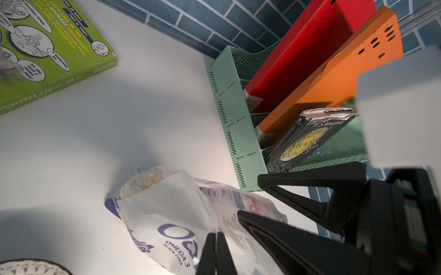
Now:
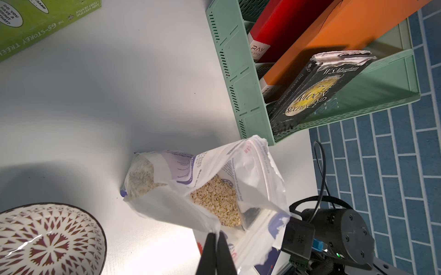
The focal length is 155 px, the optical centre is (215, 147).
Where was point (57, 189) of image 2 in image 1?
[39, 240]
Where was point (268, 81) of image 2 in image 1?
[262, 129]
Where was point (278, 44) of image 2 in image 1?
[271, 98]
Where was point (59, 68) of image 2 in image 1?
[68, 115]
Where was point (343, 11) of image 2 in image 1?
[324, 79]
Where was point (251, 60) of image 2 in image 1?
[247, 110]
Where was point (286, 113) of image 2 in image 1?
[282, 159]
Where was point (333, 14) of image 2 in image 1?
[315, 80]
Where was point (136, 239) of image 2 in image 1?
out of view
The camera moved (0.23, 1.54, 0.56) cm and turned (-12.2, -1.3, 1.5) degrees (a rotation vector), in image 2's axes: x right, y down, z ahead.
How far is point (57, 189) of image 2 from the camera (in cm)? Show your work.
Same point in image 1: (39, 240)
Lens distortion: small, but non-square pixels can throw off triangulation
Depth by eye ≈ 19.6 cm
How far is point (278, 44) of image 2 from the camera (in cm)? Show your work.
Same point in image 1: (271, 98)
Lens distortion: small, but non-square pixels can throw off triangulation
Depth by eye ≈ 32.6 cm
